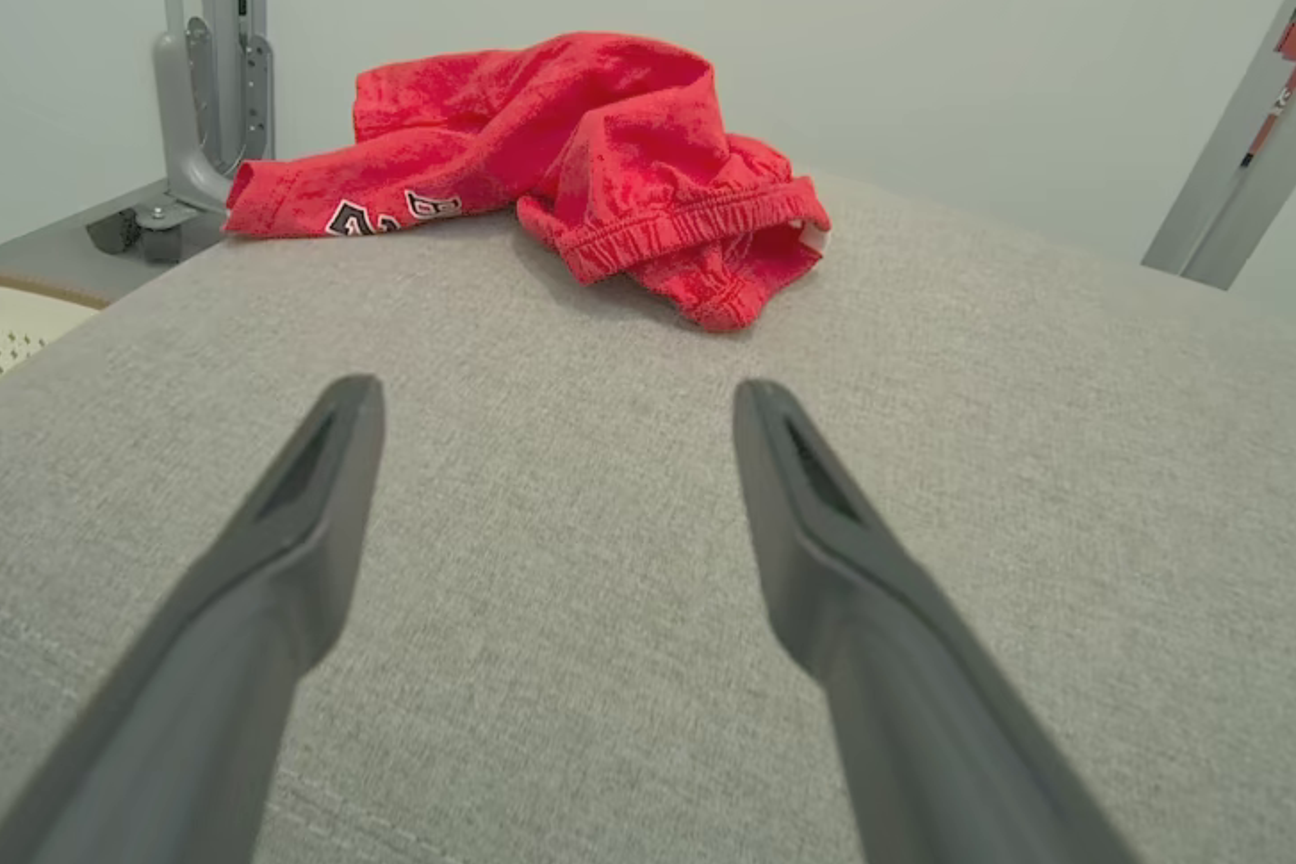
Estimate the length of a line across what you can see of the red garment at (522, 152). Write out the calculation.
Real size ≈ 24.0 cm
Endpoints: (353, 117), (826, 215)
Size in the image = √((826 - 353)² + (215 - 117)²) = 483 px
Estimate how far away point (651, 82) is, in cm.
38.4
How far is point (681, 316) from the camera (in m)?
0.36
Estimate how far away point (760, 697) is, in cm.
22.9
